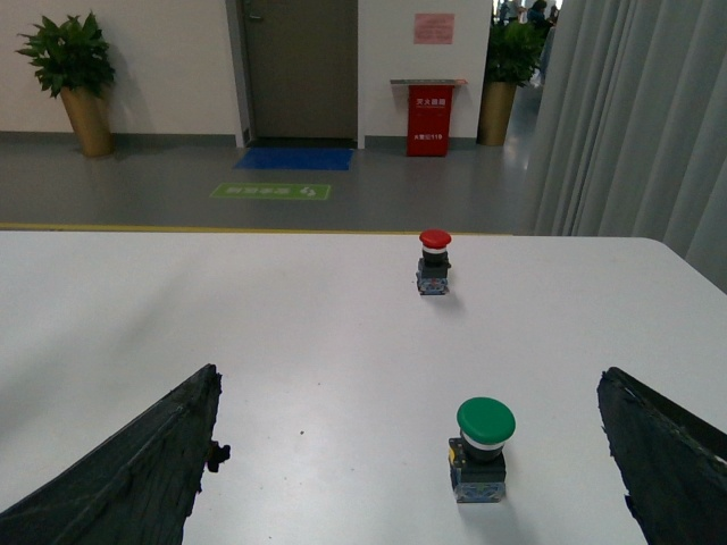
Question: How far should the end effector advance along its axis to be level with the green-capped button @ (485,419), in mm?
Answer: 130

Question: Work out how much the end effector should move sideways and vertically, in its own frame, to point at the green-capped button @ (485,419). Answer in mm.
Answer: right: 69, then down: 154

